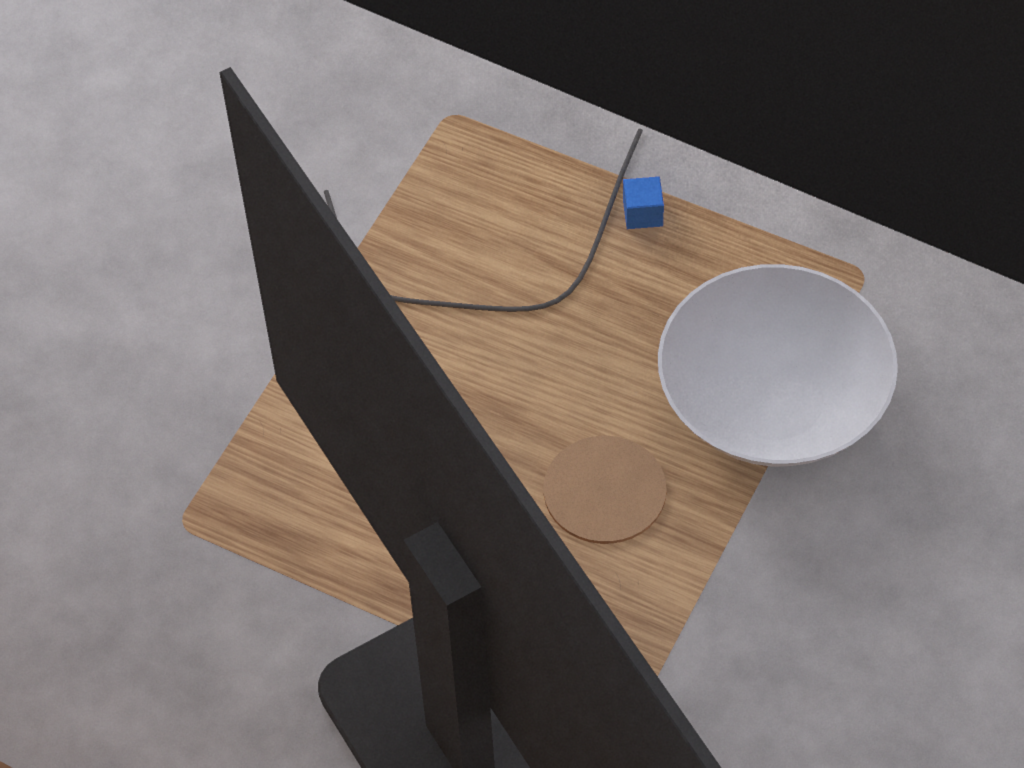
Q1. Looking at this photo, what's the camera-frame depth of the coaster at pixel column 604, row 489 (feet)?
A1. 6.5 ft.

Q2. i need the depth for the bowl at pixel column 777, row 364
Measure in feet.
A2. 6.7 ft.

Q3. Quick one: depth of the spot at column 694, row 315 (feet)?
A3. 6.7 ft.

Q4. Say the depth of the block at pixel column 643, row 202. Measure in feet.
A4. 6.9 ft.

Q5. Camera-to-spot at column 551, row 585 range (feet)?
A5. 4.9 ft.

